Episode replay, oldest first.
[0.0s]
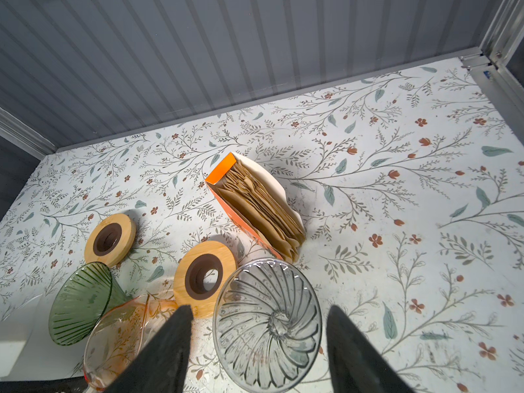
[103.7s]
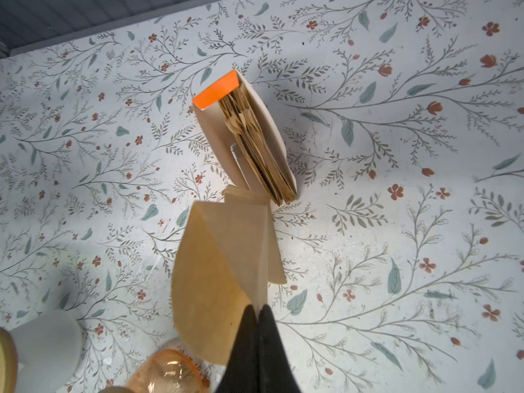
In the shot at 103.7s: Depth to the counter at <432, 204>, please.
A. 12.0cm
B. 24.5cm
B. 24.5cm

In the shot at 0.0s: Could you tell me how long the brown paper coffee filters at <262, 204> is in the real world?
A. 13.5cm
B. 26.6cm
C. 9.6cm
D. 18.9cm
A. 13.5cm

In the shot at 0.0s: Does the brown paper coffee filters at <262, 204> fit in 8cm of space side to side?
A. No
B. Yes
B. Yes

